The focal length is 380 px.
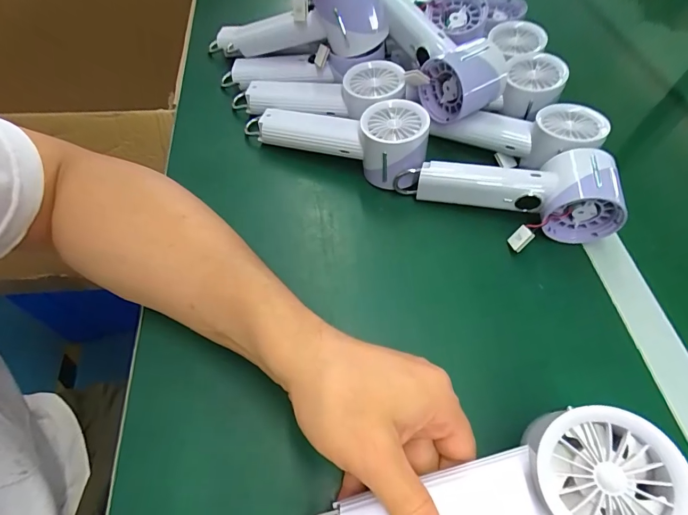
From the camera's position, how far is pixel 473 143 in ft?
1.327

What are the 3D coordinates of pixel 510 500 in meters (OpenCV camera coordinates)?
(0.085, 0.124, 0.193)

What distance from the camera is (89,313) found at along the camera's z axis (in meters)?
0.895

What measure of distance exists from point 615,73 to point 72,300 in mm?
1530

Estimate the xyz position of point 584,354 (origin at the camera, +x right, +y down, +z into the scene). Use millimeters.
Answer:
(194, 78, 306)

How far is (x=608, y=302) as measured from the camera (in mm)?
312

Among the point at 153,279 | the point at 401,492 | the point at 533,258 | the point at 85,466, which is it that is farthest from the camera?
the point at 85,466

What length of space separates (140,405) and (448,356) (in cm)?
24.4

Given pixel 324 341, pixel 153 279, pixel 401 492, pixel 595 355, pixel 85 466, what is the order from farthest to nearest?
1. pixel 85 466
2. pixel 595 355
3. pixel 153 279
4. pixel 324 341
5. pixel 401 492

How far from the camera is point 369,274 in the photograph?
0.342 meters

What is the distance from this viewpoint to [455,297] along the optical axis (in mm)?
336

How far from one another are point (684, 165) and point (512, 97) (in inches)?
26.67

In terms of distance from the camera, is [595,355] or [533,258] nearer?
[595,355]

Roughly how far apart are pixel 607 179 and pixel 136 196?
14.81 inches

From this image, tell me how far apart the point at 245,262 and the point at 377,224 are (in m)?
0.153

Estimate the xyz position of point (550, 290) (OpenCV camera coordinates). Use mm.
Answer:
(177, 28, 326)

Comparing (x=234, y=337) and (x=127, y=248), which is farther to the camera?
(x=127, y=248)

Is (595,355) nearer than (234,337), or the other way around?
(234,337)

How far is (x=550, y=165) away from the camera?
35.2 cm

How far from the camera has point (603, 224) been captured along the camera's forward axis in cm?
34.0

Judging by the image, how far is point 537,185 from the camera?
335 millimetres

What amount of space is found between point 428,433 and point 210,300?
0.150 meters

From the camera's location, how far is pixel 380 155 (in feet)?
1.146
